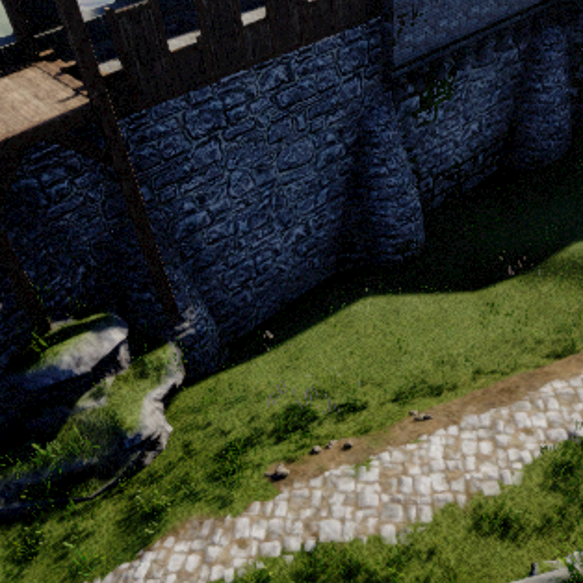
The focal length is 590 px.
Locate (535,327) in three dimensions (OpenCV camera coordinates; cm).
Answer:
(655, 100, 1603)

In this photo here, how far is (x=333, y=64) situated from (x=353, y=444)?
34.2 ft

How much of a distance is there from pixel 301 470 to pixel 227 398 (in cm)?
376

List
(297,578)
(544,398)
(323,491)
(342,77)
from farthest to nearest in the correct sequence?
(342,77)
(544,398)
(323,491)
(297,578)

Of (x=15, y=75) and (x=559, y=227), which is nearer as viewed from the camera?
(x=15, y=75)

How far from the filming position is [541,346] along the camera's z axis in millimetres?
15345

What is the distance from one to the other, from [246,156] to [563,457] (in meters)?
10.7

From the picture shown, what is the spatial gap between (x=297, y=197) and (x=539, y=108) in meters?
10.8

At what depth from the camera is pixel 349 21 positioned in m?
16.4

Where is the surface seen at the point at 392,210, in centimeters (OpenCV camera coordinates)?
(328, -260, 1950)

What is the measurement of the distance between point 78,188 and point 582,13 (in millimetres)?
18855

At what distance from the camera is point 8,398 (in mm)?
13157

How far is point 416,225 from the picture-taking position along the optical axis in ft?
65.9

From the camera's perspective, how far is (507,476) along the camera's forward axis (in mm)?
11485

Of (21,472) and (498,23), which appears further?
(498,23)

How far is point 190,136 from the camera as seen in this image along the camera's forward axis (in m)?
15.0

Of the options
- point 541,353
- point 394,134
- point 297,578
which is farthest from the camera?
point 394,134

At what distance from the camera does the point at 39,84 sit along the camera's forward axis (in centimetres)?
1337

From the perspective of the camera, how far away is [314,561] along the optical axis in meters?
10.6

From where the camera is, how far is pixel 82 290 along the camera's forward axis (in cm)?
1450

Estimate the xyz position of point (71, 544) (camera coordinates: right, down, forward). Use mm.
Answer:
(-4621, 5326, 12225)

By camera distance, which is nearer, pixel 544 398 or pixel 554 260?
pixel 544 398

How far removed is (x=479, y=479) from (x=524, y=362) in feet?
14.5
